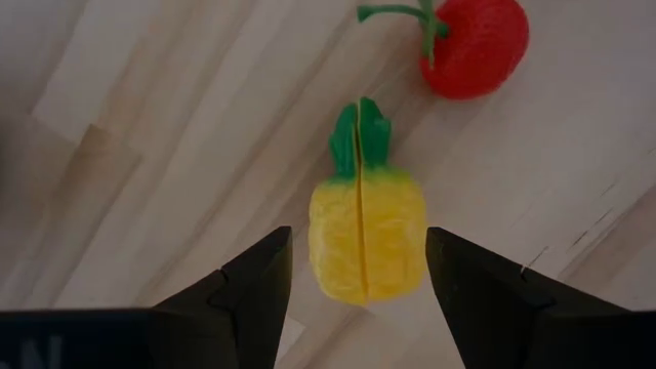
Q1. Which way should a virtual pan shift the view, left or right, so that the red strawberry @ column 475, row 46 drifts toward the centre?
A1. right

Q2. Which side, right or left, should the arm veer to deliberately nudge the red strawberry @ column 475, row 46?
A2. right

